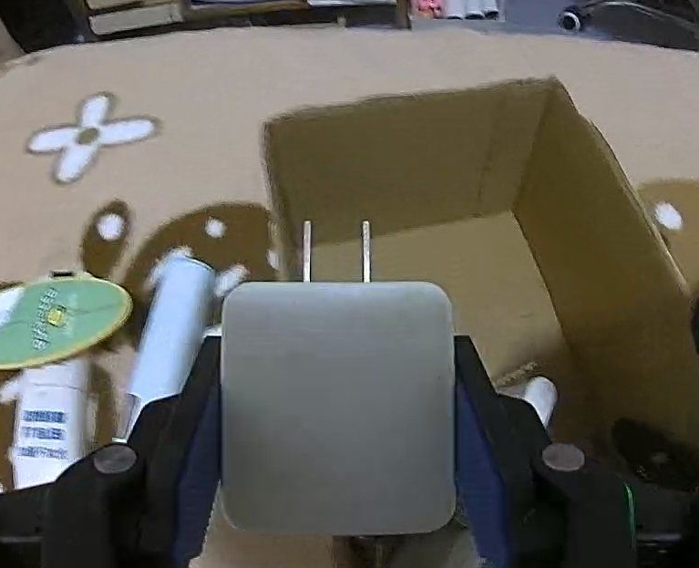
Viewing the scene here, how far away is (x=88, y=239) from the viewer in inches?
13.39

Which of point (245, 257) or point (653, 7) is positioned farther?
point (653, 7)

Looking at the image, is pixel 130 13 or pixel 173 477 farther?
pixel 130 13

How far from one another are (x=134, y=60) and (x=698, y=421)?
492 millimetres

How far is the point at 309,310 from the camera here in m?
0.108

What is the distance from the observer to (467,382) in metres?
0.102

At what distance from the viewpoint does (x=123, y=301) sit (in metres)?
0.279

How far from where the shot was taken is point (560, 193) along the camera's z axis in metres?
0.270

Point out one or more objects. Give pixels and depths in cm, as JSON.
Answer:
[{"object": "white plug adapter", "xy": [337, 406], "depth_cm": 10.5}, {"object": "white labelled bottle", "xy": [52, 415], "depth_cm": 26.8}, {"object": "cardboard box", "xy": [601, 196], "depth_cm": 23.2}, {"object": "white tube", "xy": [173, 333], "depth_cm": 28.8}]

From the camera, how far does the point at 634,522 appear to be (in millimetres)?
70

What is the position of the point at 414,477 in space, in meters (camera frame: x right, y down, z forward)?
(0.012, 0.037, 0.103)

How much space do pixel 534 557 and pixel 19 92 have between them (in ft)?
1.803

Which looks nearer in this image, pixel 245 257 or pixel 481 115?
pixel 481 115

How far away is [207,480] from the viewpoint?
91 mm

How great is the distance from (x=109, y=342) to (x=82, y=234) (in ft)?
0.269

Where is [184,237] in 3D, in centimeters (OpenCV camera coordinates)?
(-10.3, -2.8, 34.0)

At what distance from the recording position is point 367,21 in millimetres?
1097

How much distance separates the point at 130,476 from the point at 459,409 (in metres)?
0.059
